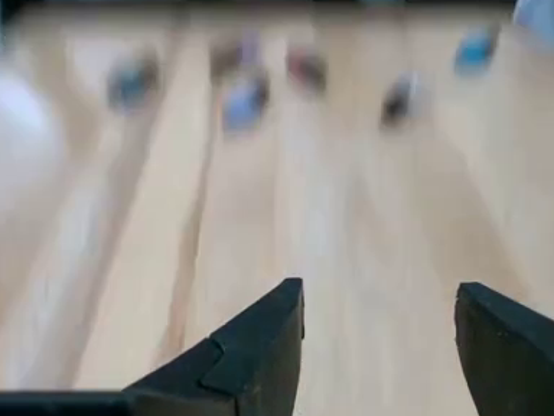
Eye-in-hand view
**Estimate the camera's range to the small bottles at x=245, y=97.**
Roughly 39.7 cm.

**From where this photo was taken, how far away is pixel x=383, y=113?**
I'd estimate 39.7 cm.

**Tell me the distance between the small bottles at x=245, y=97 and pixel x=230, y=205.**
Looks like 12.2 cm.

